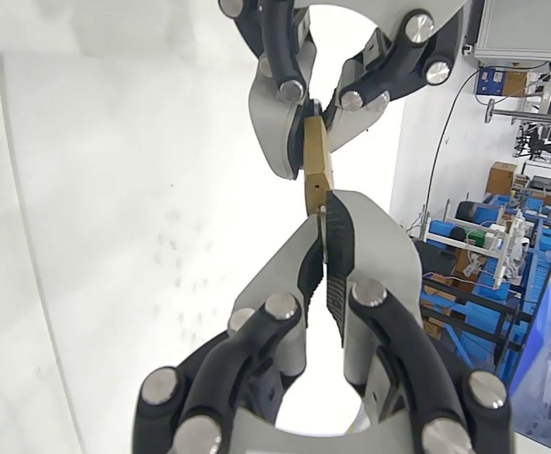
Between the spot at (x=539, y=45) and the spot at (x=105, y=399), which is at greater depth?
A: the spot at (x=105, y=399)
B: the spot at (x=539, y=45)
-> B
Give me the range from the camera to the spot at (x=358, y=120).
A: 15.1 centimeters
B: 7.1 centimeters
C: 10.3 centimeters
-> A
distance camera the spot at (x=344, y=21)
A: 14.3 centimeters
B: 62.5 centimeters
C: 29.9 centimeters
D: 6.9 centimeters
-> C
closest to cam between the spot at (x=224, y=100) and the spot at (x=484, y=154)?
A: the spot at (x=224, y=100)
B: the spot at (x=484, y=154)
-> A
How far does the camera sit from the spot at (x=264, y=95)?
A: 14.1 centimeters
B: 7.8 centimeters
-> A
